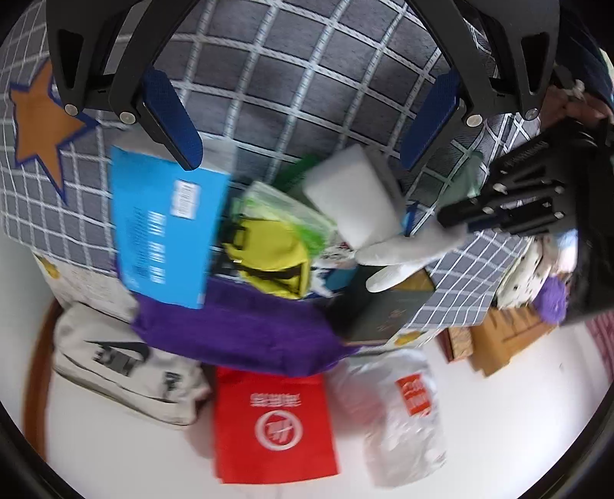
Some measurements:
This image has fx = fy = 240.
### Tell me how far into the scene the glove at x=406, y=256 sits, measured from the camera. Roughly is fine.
The range from the camera to the glove at x=406, y=256 is 174 millimeters.

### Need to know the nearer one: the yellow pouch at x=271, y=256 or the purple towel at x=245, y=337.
Looking at the yellow pouch at x=271, y=256 and the purple towel at x=245, y=337, what sits nearer the lens is the yellow pouch.

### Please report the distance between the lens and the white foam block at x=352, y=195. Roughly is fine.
Measured from the camera, the white foam block at x=352, y=195 is 171 millimeters away.

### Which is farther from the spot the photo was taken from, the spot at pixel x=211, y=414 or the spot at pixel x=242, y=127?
In terms of distance to the camera, between the spot at pixel x=211, y=414 and the spot at pixel x=242, y=127 the larger belongs to the spot at pixel x=211, y=414.

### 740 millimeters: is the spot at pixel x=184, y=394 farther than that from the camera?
Nope.

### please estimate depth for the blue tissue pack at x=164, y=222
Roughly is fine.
In camera coordinates, the blue tissue pack at x=164, y=222 has a depth of 145 millimeters.

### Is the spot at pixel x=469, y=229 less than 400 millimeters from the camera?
Yep.

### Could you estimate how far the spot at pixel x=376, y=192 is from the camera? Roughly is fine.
The spot at pixel x=376, y=192 lies at roughly 170 millimeters from the camera.

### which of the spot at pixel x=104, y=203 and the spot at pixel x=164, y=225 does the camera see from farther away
Of the spot at pixel x=104, y=203 and the spot at pixel x=164, y=225, the one sitting further away is the spot at pixel x=104, y=203.

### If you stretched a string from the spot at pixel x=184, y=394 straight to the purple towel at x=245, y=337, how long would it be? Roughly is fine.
The actual distance between the spot at pixel x=184, y=394 and the purple towel at x=245, y=337 is close to 183 millimeters.

